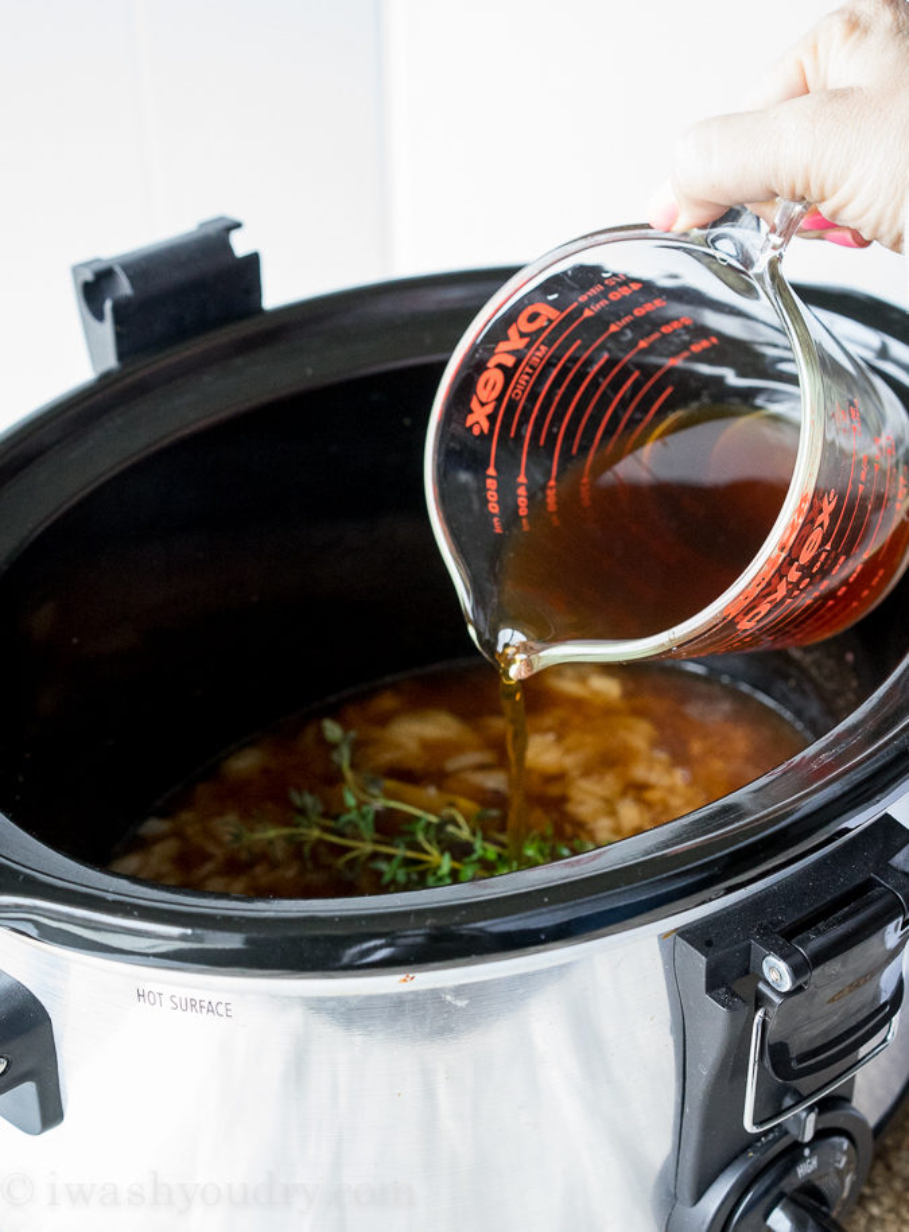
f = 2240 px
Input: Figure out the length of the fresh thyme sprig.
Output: 127 mm
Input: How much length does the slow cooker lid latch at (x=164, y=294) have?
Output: 66 mm
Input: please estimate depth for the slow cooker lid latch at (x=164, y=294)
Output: 791 mm
